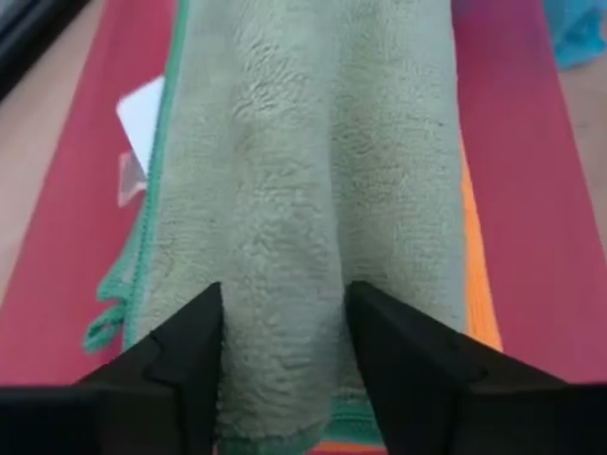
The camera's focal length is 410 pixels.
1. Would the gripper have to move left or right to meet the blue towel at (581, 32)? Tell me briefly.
To reach the blue towel at (581, 32), the hand has to go right.
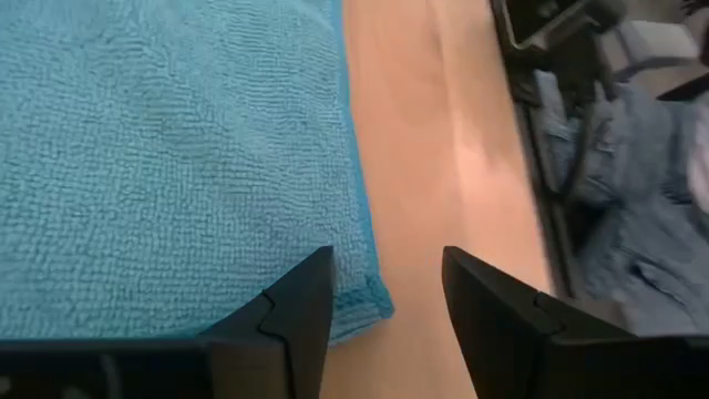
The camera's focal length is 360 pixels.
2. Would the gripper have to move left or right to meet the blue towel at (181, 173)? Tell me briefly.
To reach the blue towel at (181, 173), the hand has to go left.
